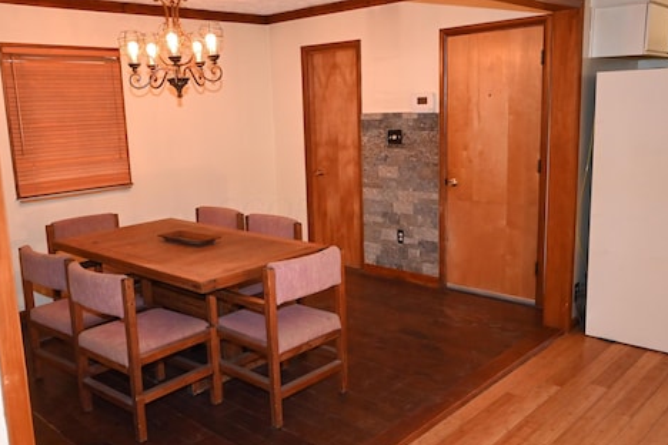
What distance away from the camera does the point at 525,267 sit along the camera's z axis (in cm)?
464

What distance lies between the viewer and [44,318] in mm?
3254

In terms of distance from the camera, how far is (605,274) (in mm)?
3904

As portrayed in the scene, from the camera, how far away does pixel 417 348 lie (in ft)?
12.7

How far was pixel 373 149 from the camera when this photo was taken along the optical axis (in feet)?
17.4

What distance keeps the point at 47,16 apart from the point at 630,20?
3.99m

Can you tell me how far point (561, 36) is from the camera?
3.83m

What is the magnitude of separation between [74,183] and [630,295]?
4031 mm

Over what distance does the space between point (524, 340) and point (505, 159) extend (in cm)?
139

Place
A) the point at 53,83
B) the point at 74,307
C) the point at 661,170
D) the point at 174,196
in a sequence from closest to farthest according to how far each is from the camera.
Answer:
the point at 74,307 < the point at 661,170 < the point at 53,83 < the point at 174,196

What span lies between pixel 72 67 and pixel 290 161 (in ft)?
7.52

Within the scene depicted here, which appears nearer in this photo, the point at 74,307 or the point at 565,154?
the point at 74,307

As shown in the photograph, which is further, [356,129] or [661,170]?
[356,129]

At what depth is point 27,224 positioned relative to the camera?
438cm

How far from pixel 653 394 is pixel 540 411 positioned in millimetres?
677

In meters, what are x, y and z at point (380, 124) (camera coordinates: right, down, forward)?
(0.40, -0.86, 5.22)

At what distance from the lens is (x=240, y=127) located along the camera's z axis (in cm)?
580

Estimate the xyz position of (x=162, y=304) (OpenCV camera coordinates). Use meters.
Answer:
(-1.10, 0.52, 3.77)

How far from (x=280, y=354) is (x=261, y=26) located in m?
3.97

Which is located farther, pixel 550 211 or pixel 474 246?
pixel 474 246

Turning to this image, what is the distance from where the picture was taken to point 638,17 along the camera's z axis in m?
3.70

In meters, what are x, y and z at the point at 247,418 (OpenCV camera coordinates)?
(-0.44, 1.00, 3.05)

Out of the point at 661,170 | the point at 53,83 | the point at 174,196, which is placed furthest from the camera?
the point at 174,196
